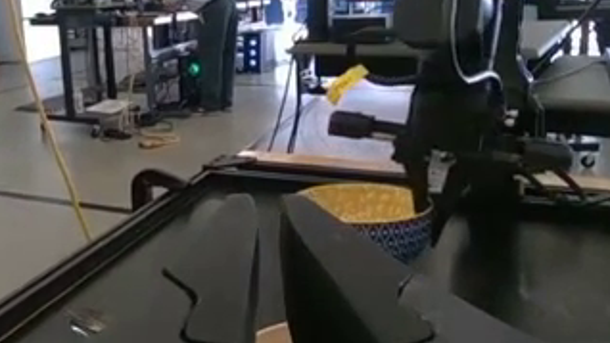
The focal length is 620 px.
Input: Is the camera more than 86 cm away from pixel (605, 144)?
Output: yes
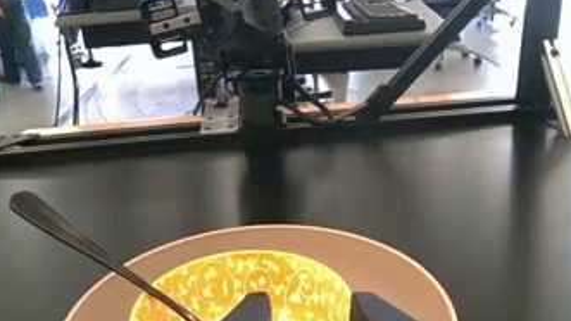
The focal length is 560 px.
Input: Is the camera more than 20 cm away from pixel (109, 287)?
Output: yes
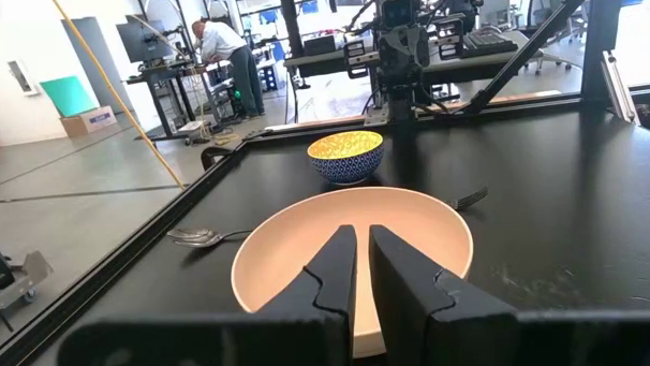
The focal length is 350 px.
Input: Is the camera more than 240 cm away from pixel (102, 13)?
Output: yes
